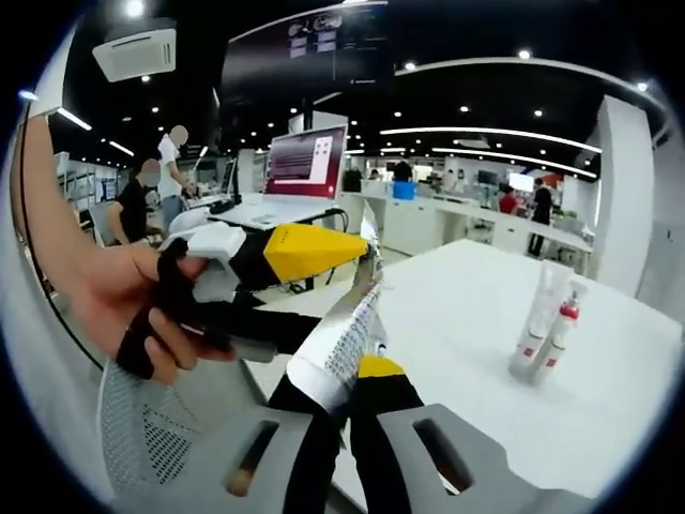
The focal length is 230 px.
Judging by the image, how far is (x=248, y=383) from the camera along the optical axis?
263 millimetres

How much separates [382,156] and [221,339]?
5819 millimetres

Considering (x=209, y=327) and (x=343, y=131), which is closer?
(x=209, y=327)

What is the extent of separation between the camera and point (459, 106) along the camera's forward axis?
3.264m

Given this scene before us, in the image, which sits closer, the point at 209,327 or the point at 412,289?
the point at 209,327

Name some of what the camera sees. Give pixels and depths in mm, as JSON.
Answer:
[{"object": "white table", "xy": [459, 311], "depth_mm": 458}, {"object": "monitor", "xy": [306, 161], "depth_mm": 652}]

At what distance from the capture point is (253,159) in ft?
15.972

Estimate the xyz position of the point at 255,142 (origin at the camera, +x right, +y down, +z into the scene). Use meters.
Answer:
(-2.164, -2.664, 4.736)

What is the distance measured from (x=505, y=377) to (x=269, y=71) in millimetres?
955

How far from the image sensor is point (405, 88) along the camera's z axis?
3075 millimetres

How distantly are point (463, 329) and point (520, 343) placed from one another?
137mm

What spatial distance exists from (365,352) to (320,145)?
2.117 ft

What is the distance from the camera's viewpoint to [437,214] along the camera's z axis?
2695mm

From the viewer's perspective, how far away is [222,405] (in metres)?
0.216

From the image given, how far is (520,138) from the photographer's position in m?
3.760

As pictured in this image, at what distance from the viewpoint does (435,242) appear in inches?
110.68

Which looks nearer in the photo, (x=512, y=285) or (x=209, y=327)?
(x=209, y=327)

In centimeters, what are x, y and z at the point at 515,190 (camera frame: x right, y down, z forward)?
(341.4, -125.3, 345.5)
